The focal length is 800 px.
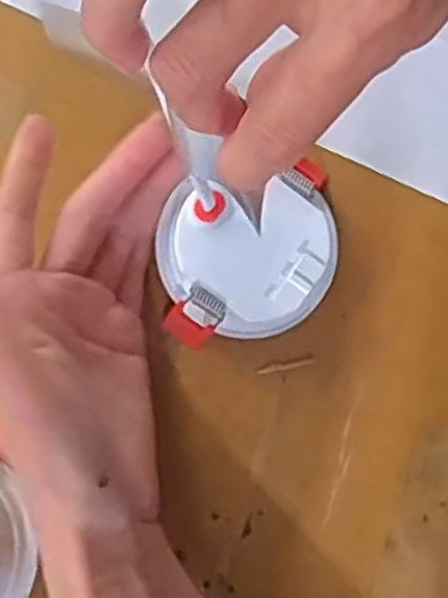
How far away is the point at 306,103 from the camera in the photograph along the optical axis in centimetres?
18.0

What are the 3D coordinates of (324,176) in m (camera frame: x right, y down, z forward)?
(0.042, -0.051, 0.332)

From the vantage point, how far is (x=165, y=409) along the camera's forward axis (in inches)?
13.05

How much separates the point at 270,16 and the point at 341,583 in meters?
0.235

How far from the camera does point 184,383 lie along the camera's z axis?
33.2 centimetres

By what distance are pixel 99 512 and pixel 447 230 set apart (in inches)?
6.98

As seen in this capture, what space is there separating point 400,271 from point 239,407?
0.284 ft

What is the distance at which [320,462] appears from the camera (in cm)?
33.2

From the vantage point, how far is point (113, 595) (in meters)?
0.271

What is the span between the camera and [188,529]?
33.2 cm

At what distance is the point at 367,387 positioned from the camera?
33.1 cm

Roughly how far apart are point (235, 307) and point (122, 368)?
4.9 centimetres

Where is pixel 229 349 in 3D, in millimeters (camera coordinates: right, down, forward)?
(2, 20, 332)

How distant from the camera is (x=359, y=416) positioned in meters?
0.331

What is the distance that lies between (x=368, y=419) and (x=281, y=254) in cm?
7.6

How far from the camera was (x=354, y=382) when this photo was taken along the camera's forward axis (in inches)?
13.03

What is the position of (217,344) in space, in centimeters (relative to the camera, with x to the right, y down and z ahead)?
(-0.3, 1.8, 33.2)
